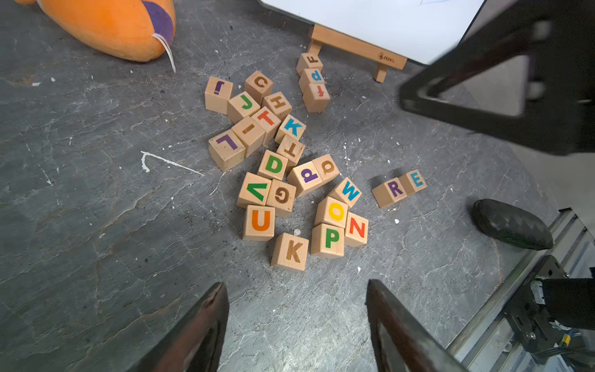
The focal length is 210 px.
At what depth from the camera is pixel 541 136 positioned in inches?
3.57

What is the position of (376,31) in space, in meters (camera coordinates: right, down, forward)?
(0.142, -0.244, 0.371)

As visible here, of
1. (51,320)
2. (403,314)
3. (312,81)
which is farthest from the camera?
(312,81)

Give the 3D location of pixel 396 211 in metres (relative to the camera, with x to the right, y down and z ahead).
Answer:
(0.154, 0.049, 0.321)

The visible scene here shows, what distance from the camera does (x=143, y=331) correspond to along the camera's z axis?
0.18 m

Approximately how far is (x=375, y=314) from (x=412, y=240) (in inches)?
10.82

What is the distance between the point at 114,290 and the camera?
181 mm

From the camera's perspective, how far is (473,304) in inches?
11.90

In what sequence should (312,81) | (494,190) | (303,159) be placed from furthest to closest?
(494,190) > (312,81) > (303,159)

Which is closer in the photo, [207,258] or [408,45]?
[207,258]

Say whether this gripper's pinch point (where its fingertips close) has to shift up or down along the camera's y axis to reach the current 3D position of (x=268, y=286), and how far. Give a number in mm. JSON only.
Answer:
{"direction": "down", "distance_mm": 58}

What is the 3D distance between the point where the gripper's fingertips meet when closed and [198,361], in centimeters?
4.3

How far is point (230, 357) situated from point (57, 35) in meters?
0.39

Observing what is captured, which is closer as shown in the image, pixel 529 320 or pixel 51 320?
pixel 51 320

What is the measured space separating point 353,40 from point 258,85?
0.650 feet

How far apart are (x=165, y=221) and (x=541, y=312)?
0.54 m

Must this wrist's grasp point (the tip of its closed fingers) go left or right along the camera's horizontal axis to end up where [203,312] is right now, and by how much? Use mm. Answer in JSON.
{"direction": "left", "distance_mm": 35}

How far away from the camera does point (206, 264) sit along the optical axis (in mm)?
210

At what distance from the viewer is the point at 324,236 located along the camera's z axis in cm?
23.2

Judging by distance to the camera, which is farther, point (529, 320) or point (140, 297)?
point (529, 320)

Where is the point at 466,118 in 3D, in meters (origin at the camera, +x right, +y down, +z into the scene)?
(0.093, -0.031, 0.115)

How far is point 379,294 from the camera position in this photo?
0.08 meters

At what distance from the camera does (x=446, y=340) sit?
26.6cm

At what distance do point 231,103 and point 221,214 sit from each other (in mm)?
128

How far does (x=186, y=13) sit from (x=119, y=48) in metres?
0.16

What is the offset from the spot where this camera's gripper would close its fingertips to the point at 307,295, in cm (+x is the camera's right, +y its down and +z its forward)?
(1.2, 7.2, 13.6)

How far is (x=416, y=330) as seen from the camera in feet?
0.20
